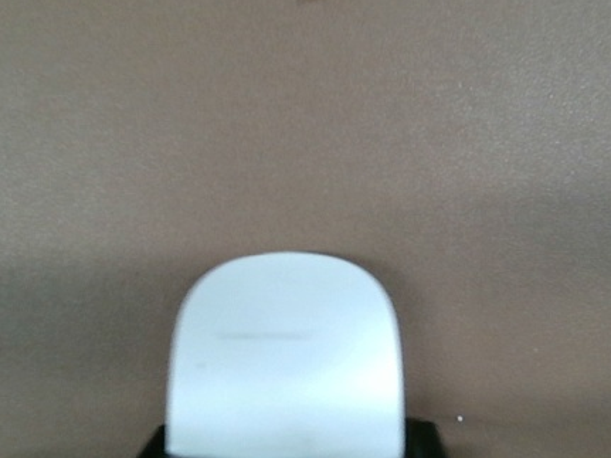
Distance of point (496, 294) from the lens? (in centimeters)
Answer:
14.9 centimeters
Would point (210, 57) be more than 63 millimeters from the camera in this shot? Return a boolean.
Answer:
True
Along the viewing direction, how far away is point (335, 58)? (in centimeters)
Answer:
15.0 centimeters
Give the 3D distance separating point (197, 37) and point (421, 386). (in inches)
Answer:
4.5 inches
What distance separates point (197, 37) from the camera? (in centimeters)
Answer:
15.1 centimeters
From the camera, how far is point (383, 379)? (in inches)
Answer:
5.5 inches
